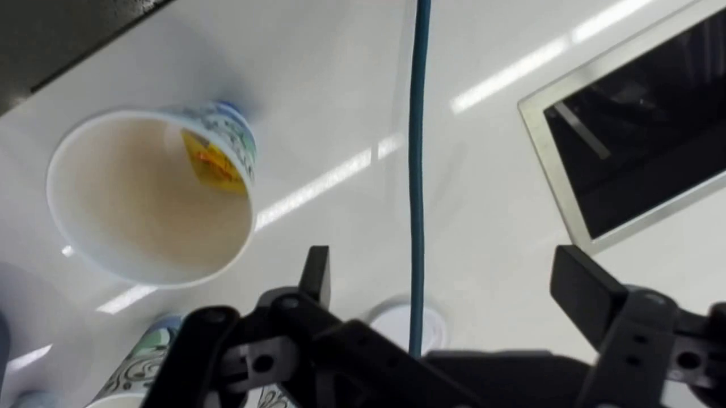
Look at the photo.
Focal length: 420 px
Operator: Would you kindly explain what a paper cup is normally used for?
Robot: A paper cup is normally used for holding drinks.
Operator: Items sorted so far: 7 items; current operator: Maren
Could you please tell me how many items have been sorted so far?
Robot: So far, 7 items have been sorted.
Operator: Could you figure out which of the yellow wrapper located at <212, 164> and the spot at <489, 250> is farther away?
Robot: Looking at the yellow wrapper located at <212, 164> and the spot at <489, 250>, the one further back is the spot at <489, 250>.
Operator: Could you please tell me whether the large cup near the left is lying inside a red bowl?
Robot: No, it's on a white surface.
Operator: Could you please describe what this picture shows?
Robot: A black robotic gripper is over a glossy white surface with patterned cups, one holding something yellow, a dark blue-green cable, and a dark-screened device with a light frame.
